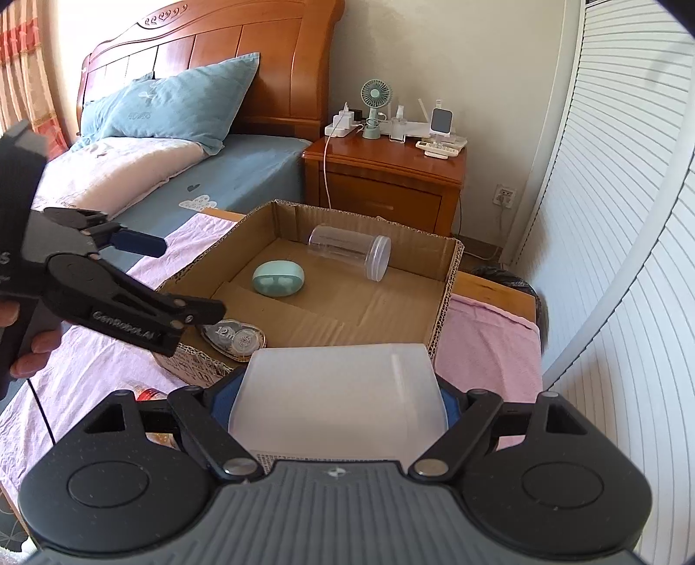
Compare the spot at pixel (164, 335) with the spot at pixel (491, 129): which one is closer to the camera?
spot at pixel (164, 335)
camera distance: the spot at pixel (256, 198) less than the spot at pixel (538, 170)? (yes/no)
yes
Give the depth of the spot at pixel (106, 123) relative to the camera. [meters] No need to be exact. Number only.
0.97
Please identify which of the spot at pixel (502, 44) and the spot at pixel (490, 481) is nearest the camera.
spot at pixel (490, 481)
